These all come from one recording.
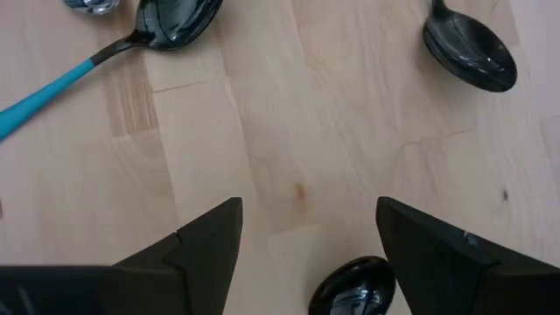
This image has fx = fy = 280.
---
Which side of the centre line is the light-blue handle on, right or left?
left
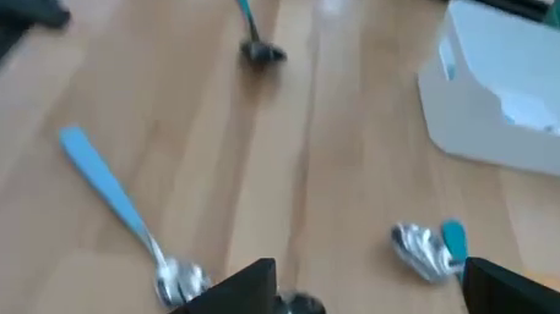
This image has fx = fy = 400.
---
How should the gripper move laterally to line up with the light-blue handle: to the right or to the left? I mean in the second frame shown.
left
